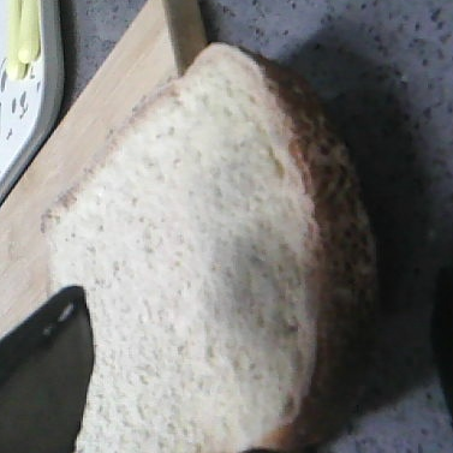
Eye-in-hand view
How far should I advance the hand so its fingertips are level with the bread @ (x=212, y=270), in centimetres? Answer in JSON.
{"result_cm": 3}

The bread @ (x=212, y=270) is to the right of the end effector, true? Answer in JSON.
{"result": false}

